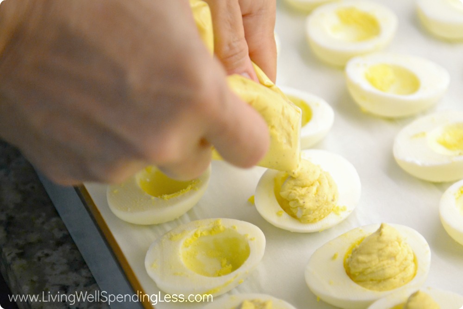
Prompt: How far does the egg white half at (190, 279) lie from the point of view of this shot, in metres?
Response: 0.351

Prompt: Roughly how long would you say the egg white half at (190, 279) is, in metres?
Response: 0.054

